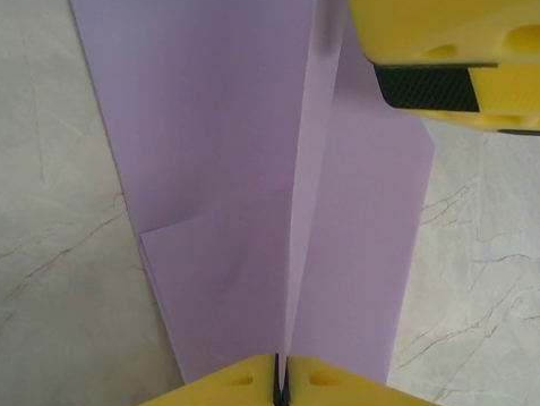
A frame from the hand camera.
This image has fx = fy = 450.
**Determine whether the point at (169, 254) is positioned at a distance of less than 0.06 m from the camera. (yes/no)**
No

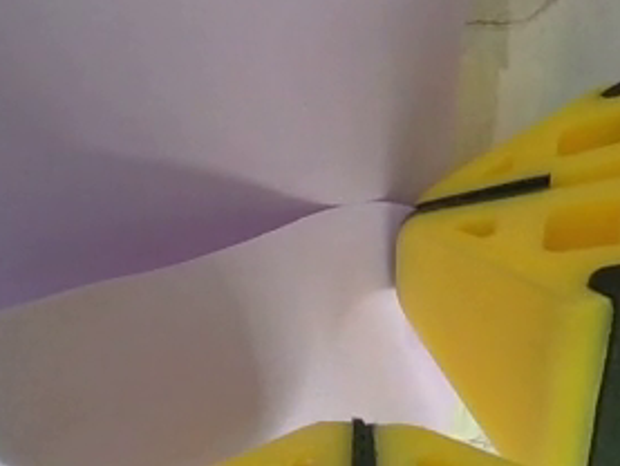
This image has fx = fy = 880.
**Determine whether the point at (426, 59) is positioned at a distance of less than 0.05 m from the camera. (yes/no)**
No

